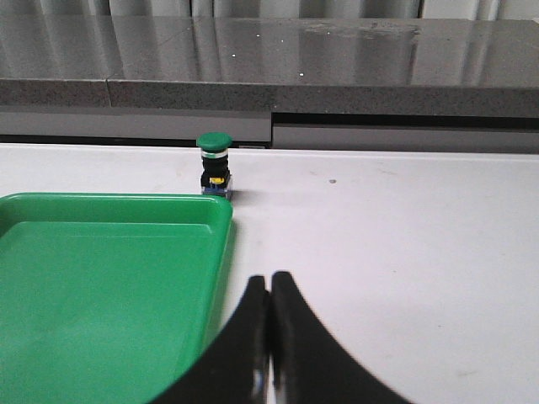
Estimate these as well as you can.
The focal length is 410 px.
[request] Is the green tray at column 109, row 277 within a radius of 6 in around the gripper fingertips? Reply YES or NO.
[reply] NO
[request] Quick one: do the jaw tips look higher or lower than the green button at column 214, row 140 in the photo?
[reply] lower
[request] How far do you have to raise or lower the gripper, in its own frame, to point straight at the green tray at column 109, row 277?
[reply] down 5.1 in
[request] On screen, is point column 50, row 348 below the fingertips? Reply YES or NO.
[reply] YES
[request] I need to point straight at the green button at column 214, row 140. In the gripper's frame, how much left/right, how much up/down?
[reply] left 2.3 in and down 1.2 in
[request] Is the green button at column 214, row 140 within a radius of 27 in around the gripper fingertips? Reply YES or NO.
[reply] YES
